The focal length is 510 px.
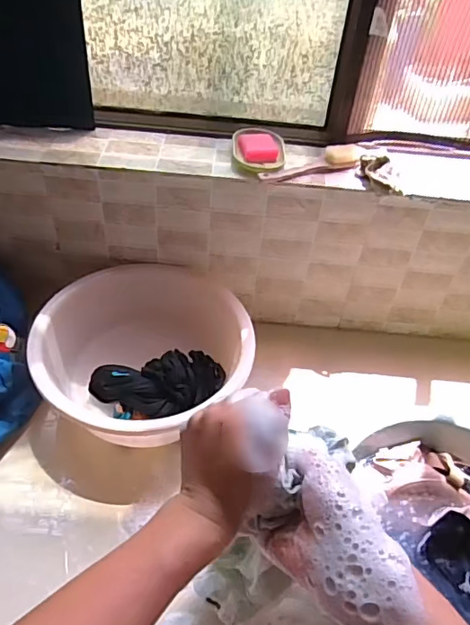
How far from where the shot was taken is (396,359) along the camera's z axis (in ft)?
3.773

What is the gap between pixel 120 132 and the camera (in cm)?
98.9

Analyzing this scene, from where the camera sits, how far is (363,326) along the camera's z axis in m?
1.132

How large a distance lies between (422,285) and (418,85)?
2.929 feet

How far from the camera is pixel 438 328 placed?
3.640 ft

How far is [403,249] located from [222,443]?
2.428 feet

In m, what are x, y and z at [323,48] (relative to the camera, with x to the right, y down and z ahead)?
(0.155, -0.466, 0.911)

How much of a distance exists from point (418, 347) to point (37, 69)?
940mm

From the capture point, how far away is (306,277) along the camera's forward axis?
1.052m

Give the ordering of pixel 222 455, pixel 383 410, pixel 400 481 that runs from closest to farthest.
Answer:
pixel 222 455 < pixel 400 481 < pixel 383 410

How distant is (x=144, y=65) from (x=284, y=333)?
60.2 centimetres

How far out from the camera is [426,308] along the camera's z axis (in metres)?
1.082

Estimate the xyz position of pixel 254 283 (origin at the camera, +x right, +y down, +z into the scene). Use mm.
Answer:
(41, -60, 1063)

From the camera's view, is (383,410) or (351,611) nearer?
(351,611)

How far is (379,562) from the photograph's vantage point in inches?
12.96

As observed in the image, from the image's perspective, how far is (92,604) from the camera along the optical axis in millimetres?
297

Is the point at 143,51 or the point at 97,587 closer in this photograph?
the point at 97,587

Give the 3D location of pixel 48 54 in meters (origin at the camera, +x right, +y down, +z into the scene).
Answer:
(-0.322, -0.447, 0.896)

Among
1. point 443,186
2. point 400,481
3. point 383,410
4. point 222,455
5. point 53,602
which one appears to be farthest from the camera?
point 383,410

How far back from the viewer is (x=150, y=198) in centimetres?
93.0

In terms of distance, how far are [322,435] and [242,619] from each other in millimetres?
373

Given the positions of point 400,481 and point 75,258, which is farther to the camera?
point 75,258

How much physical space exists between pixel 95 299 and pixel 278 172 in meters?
0.414
